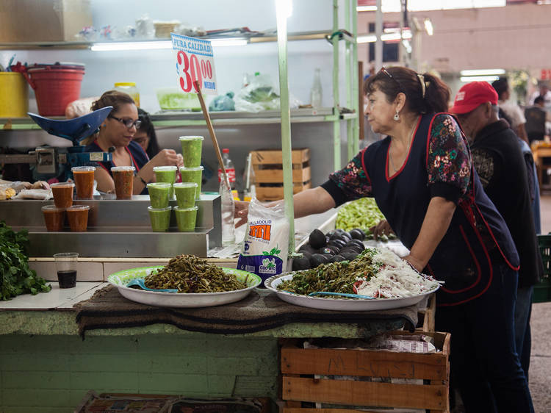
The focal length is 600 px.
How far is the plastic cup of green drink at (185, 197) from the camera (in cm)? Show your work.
Edge pixels: (185, 182), (185, 208)
Real span ≈ 10.8 cm
Span in pixels = 208 - 182 = 26 px
Distance from the camera = focal length × real span / span in pixels = 600 × 10.8 / 26 = 249.2 cm
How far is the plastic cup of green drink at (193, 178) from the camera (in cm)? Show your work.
Edge pixels: (196, 166), (196, 199)
Real span ≈ 14.1 cm
Span in pixels = 199 - 166 = 33 px
Distance from the camera = focal length × real span / span in pixels = 600 × 14.1 / 33 = 256.4 cm
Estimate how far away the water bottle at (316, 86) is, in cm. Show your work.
Edge pixels: (316, 68), (316, 108)
Real span ≈ 38.0 cm
Span in pixels = 108 - 68 = 40 px
Distance from the camera = focal length × real span / span in pixels = 600 × 38.0 / 40 = 570.0 cm
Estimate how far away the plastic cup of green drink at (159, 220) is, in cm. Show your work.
Edge pixels: (159, 208), (159, 232)
Real span ≈ 10.1 cm
Span in pixels = 232 - 208 = 24 px
Distance from the camera = focal length × real span / span in pixels = 600 × 10.1 / 24 = 252.5 cm
